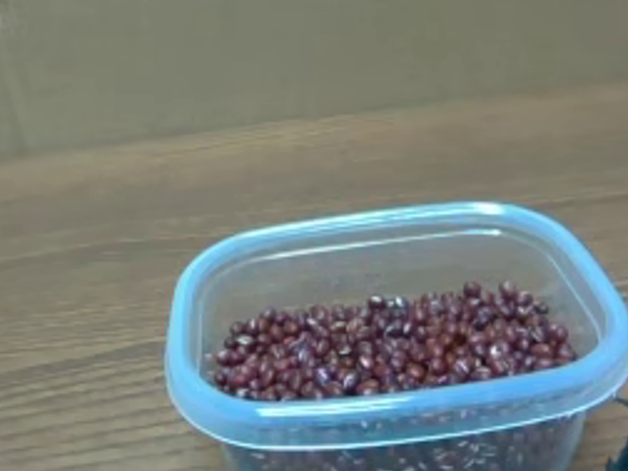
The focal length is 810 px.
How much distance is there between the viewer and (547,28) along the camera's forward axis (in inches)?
24.05

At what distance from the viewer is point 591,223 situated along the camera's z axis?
468mm

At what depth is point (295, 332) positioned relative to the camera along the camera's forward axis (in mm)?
341

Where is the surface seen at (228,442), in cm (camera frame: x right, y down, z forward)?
(-2.8, 6.6, 26.5)

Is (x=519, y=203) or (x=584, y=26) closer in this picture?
(x=519, y=203)

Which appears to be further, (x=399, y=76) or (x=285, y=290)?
(x=399, y=76)

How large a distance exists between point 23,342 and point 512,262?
247mm

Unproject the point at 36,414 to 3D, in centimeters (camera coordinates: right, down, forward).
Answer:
(-12.9, 8.3, 37.0)

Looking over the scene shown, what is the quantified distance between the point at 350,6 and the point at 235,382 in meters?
0.359

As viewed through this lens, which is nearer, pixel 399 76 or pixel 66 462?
pixel 66 462

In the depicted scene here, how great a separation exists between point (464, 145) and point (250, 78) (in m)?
0.167

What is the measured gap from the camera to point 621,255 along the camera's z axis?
437 mm

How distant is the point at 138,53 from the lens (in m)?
0.590

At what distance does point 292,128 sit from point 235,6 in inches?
4.02

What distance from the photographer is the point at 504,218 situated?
34.7cm

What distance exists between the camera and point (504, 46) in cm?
61.5

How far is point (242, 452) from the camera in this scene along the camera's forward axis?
0.277 m

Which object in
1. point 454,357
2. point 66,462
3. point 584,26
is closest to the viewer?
point 454,357

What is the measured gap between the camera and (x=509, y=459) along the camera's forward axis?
283 mm

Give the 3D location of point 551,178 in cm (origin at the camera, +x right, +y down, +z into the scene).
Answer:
(14.4, -3.6, 51.3)

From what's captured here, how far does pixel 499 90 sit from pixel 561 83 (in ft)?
0.156

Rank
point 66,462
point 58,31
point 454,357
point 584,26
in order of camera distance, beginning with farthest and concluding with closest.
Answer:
1. point 584,26
2. point 58,31
3. point 66,462
4. point 454,357

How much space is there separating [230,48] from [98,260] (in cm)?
20.5
